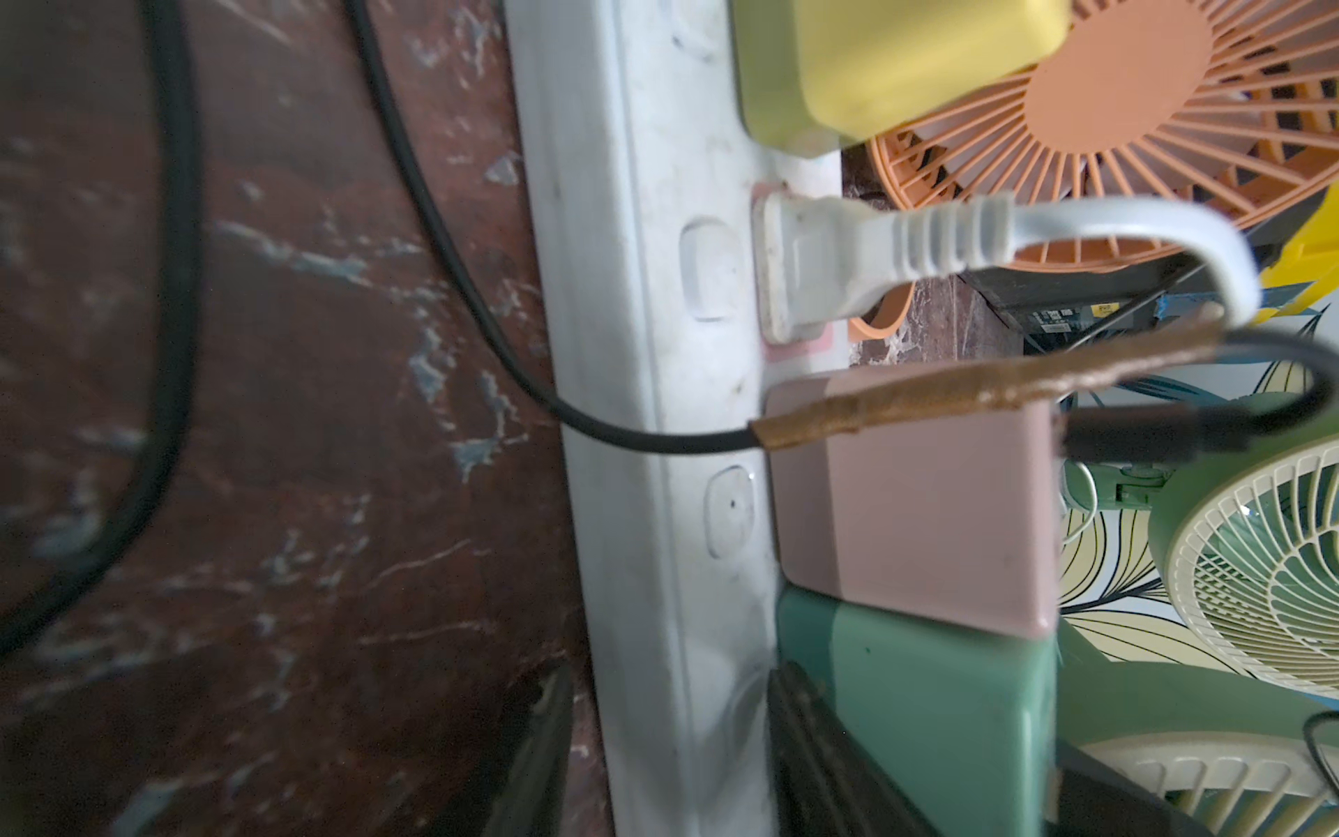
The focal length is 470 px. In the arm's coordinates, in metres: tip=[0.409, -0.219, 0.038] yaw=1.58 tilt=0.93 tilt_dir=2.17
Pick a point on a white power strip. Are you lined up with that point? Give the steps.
White power strip: pixel (628, 335)
Where the gripper would land if lowered straight down: (668, 682)
Error right in the picture ≈ -0.016 m
Error up in the picture ≈ 0.063 m
Picture right, in the arm's axes = (cos(yaw), sin(yaw)) = (cos(1.58), sin(1.58)) = (-0.009, 1.000)
Picture up, in the arm's axes = (-sin(yaw), cos(yaw)) = (-1.000, -0.009)
Move = error right × picture right + error up × picture up = -0.016 × (-0.009, 1.000) + 0.063 × (-1.000, -0.009) = (-0.063, -0.017) m
Goal = tip + move = (0.409, -0.219) + (-0.063, -0.017) = (0.346, -0.236) m
Distance to move = √((-0.063)² + (-0.017)²) = 0.065 m
Lined up (within 0.02 m)? 0.065 ≥ 0.02, so no
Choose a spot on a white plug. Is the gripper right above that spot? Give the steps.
White plug: pixel (818, 268)
Where the gripper would land if lowered straight down: (668, 682)
Error right in the picture ≈ 0.017 m
Error up in the picture ≈ 0.077 m
Picture right, in the arm's axes = (cos(yaw), sin(yaw)) = (cos(1.58), sin(1.58)) = (-0.009, 1.000)
Picture up, in the arm's axes = (-sin(yaw), cos(yaw)) = (-1.000, -0.009)
Move = error right × picture right + error up × picture up = 0.017 × (-0.009, 1.000) + 0.077 × (-1.000, -0.009) = (-0.077, 0.016) m
Goal = tip + move = (0.409, -0.219) + (-0.077, 0.016) = (0.332, -0.203) m
Distance to move = √((-0.077)² + 0.016²) = 0.079 m
Lined up (within 0.02 m)? 0.079 ≥ 0.02, so no
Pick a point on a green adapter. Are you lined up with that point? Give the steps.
Green adapter: pixel (942, 725)
Where the gripper would land if lowered straight down: (668, 682)
Error right in the picture ≈ 0.025 m
Error up in the picture ≈ -0.002 m
Picture right, in the arm's axes = (cos(yaw), sin(yaw)) = (cos(1.58), sin(1.58)) = (-0.009, 1.000)
Picture up, in the arm's axes = (-sin(yaw), cos(yaw)) = (-1.000, -0.009)
Move = error right × picture right + error up × picture up = 0.025 × (-0.009, 1.000) + (-0.002) × (-1.000, -0.009) = (0.002, 0.025) m
Goal = tip + move = (0.409, -0.219) + (0.002, 0.025) = (0.411, -0.194) m
Distance to move = √(0.002² + 0.025²) = 0.025 m
Lined up (within 0.02 m)? 0.025 ≥ 0.02, so no
